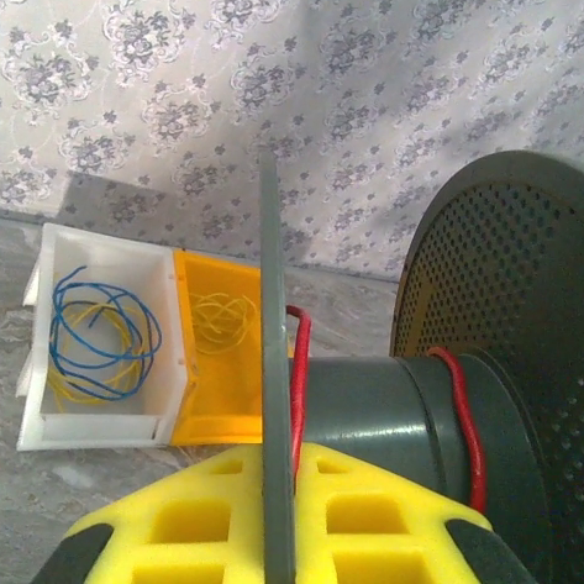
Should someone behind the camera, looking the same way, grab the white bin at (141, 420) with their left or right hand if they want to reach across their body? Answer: right
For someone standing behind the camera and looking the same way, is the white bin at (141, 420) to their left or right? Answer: left
